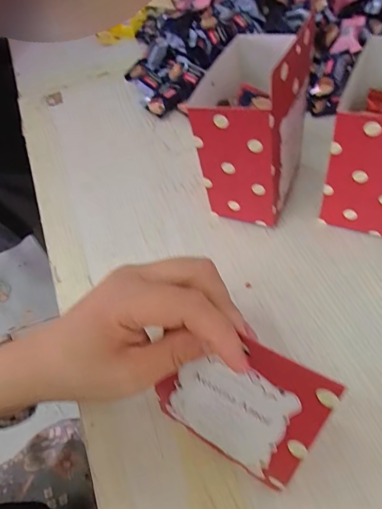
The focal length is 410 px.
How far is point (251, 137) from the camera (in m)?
0.298
